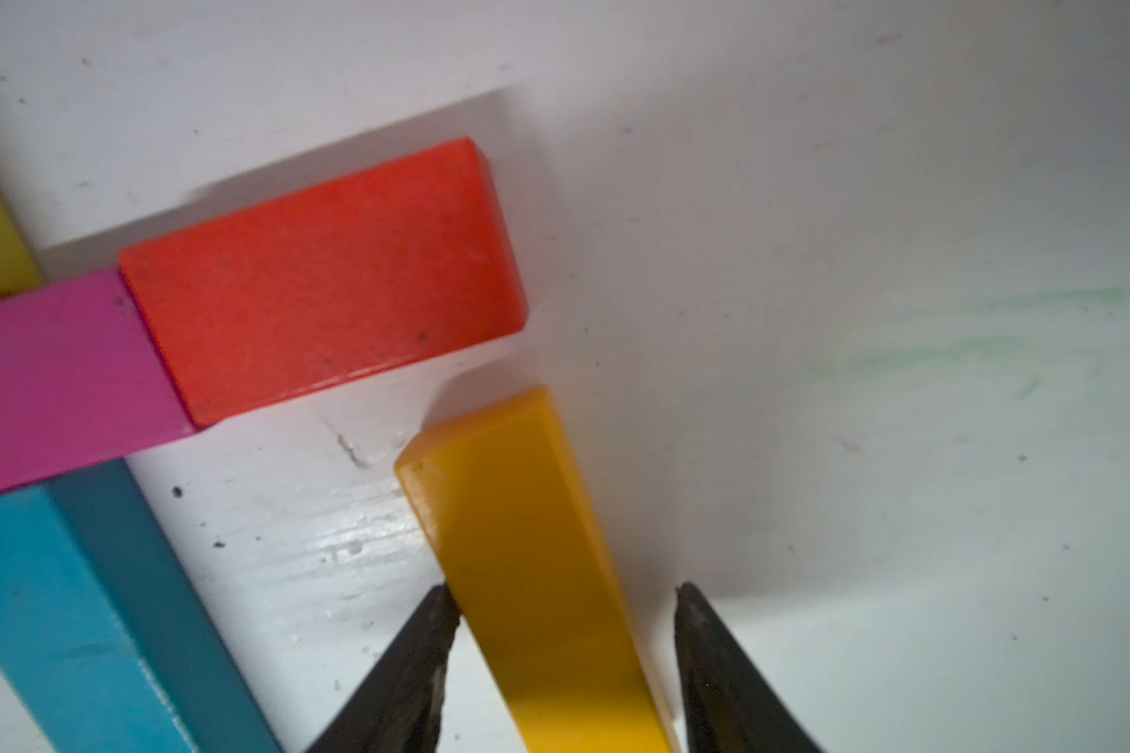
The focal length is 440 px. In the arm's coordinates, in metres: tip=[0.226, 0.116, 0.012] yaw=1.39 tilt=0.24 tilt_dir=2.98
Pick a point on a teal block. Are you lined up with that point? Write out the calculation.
Teal block: at (32, 614)
Spot straight below the gripper: (556, 609)
Offset right in the picture ≈ -0.100 m
Offset up in the picture ≈ 0.007 m
Picture right, in the arm's axes = (cos(yaw), sin(yaw)) = (cos(1.39), sin(1.39)) = (0.180, 0.984)
Picture up, in the arm's axes = (-sin(yaw), cos(yaw)) = (-0.984, 0.180)
Move = offset right · picture right + offset up · picture up = -0.100 · (0.180, 0.984) + 0.007 · (-0.984, 0.180) = (-0.025, -0.097) m
New position = tip + move = (0.226, 0.116) + (-0.025, -0.097) = (0.201, 0.019) m
Distance to move = √((-0.025)² + (-0.097)²) = 0.100 m
Lined up (within 0.02 m)? 0.100 ≥ 0.02, so no
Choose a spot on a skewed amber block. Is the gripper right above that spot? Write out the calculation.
Skewed amber block: at (533, 579)
Spot straight below the gripper: (556, 609)
Offset right in the picture ≈ -0.005 m
Offset up in the picture ≈ 0.015 m
Picture right, in the arm's axes = (cos(yaw), sin(yaw)) = (cos(1.39), sin(1.39)) = (0.180, 0.984)
Picture up, in the arm's axes = (-sin(yaw), cos(yaw)) = (-0.984, 0.180)
Move = offset right · picture right + offset up · picture up = -0.005 · (0.180, 0.984) + 0.015 · (-0.984, 0.180) = (-0.016, -0.002) m
New position = tip + move = (0.226, 0.116) + (-0.016, -0.002) = (0.210, 0.114) m
Distance to move = √((-0.016)² + (-0.002)²) = 0.016 m
Lined up (within 0.02 m)? 0.016 < 0.02, so yes
